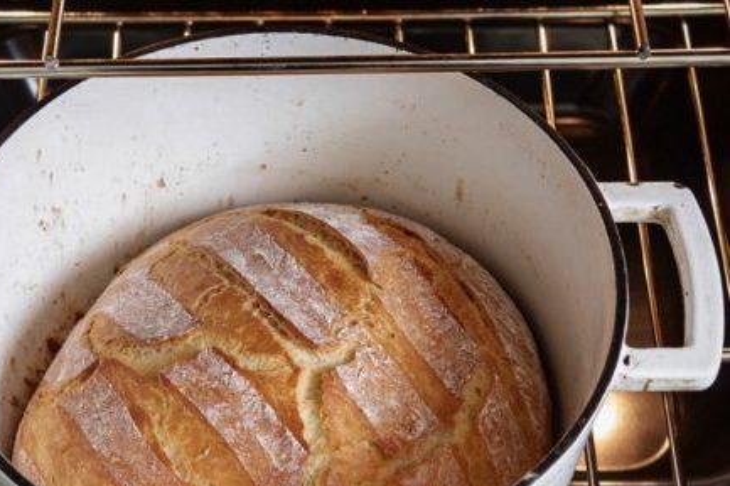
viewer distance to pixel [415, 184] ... 76.7 centimeters.
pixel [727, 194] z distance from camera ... 83.4 centimeters.
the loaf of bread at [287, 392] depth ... 66.5 centimeters.
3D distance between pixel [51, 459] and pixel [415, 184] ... 21.2 centimeters.
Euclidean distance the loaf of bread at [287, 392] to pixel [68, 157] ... 15.3 centimeters.
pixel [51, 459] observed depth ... 67.5 centimeters.
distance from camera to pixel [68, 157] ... 73.6 centimeters.
